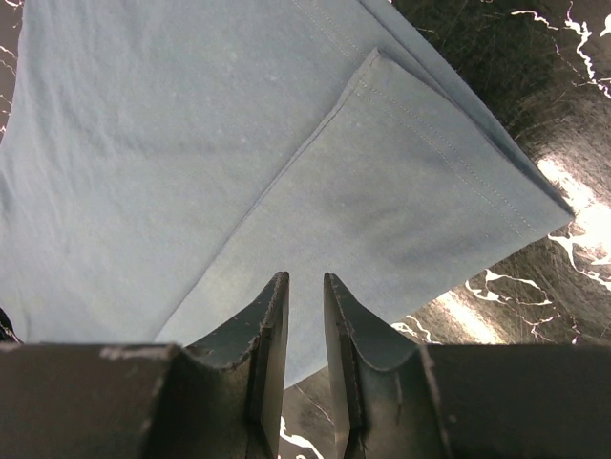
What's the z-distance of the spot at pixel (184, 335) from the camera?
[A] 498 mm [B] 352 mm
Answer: B
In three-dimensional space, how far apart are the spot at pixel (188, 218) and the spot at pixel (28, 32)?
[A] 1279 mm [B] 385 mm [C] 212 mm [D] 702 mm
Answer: C
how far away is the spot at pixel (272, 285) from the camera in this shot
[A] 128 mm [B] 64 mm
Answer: A
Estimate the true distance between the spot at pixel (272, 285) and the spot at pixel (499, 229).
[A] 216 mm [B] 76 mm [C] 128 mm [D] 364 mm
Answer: C
